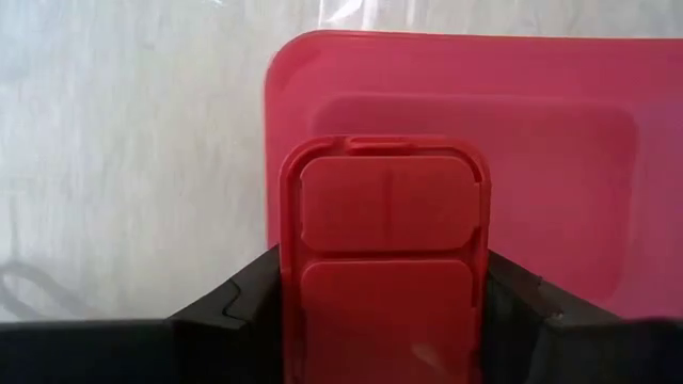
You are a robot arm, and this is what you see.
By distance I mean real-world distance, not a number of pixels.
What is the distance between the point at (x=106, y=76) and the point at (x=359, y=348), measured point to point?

18.2cm

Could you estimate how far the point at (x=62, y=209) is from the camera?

18.1cm

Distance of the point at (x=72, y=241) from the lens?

18.3cm

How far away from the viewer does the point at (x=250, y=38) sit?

17.3cm

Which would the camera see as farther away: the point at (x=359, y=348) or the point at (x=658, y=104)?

the point at (x=658, y=104)

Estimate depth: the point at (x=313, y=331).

7.7cm

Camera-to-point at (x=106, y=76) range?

17.3cm

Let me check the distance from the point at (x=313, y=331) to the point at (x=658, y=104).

19.9cm

